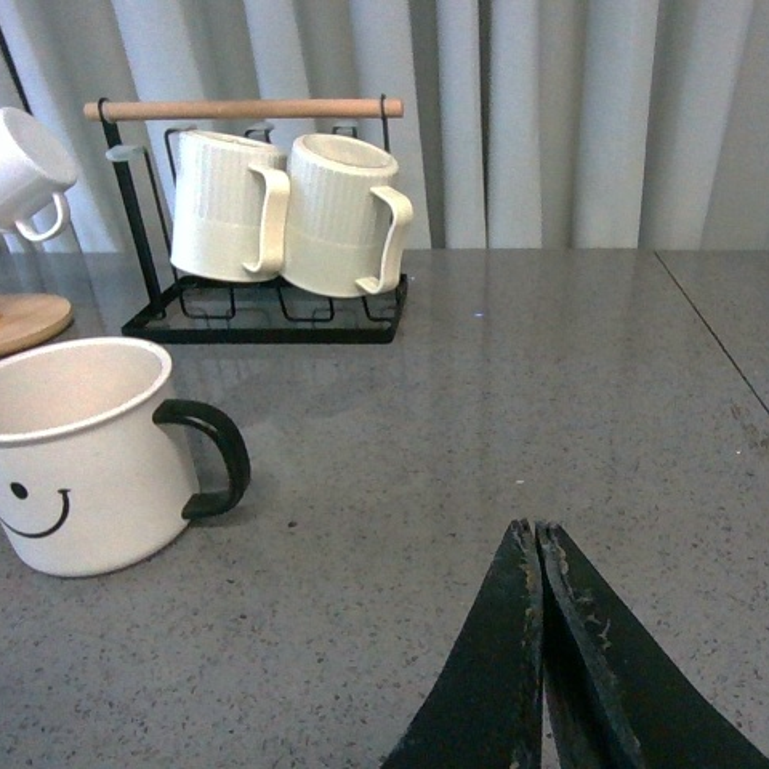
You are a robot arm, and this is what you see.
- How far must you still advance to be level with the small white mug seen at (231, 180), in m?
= 0.395
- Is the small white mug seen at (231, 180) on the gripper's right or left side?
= left
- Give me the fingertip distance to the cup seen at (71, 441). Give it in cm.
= 23.5
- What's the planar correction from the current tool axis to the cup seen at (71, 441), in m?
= 0.170 left, 0.080 down
